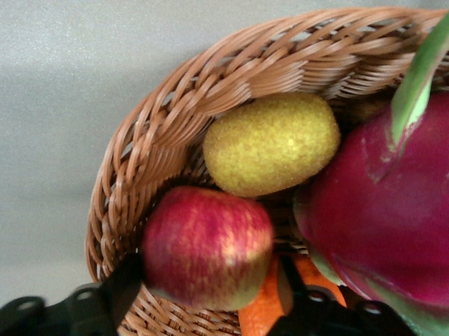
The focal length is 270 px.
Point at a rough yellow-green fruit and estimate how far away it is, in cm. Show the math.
Location: (271, 143)
Opposite edges: (206, 166), (336, 122)
Apparent span = √((336 - 206)² + (166 - 122)²) = 137 px
True span ≈ 6.2 cm
Distance = focal length · true span / apparent span = 270 · 6.2 / 137 = 12.2 cm
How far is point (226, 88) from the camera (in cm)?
11.1
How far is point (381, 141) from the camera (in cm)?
10.9
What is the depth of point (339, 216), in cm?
11.8
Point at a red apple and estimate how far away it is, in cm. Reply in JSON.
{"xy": [206, 246], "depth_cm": 12.2}
